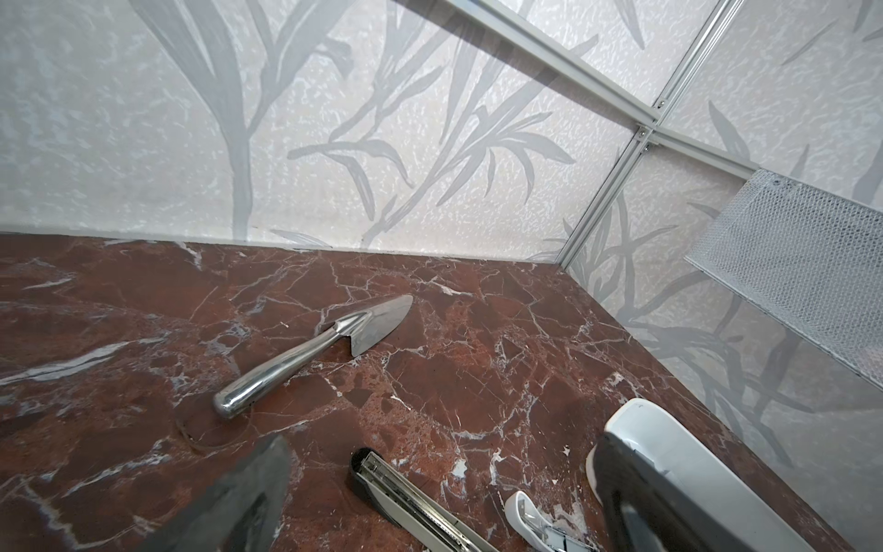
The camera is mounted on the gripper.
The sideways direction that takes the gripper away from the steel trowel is right.
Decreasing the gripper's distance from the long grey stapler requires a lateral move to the left.
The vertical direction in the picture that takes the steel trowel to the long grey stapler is down.
